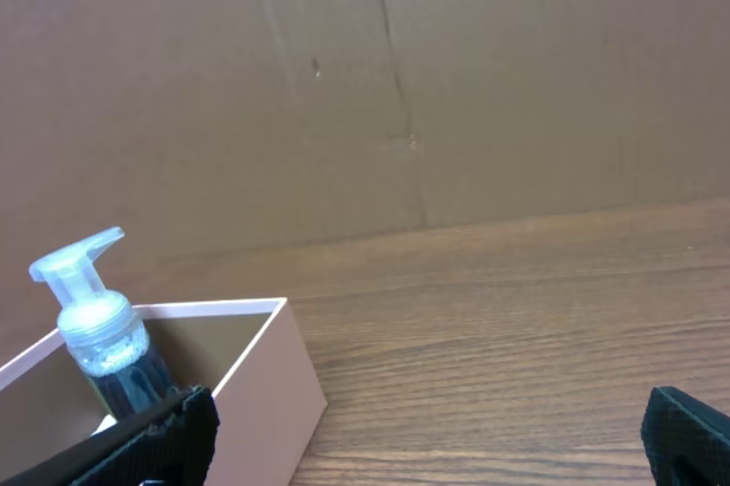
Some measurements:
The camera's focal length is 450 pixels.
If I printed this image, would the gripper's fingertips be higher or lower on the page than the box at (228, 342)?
Lower
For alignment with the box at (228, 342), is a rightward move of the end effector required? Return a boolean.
False
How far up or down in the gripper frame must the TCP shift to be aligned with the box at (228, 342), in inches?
Down: 5.5 inches
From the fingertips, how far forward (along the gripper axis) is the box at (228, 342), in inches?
Roughly 8.4 inches
